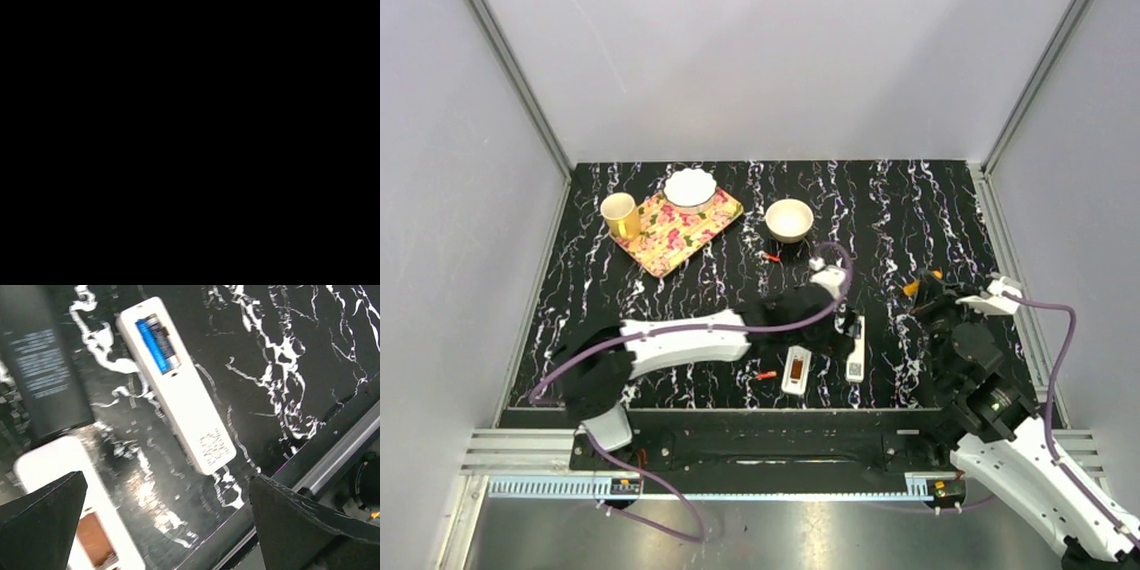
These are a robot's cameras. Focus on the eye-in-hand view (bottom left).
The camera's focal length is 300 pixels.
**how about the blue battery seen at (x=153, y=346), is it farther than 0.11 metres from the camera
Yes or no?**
yes

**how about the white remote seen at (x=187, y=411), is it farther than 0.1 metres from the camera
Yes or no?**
yes

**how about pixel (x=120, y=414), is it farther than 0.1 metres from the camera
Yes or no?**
yes

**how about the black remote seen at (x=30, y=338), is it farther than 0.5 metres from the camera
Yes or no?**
no

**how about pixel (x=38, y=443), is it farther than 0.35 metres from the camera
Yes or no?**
no

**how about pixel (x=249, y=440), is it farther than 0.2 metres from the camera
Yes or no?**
yes

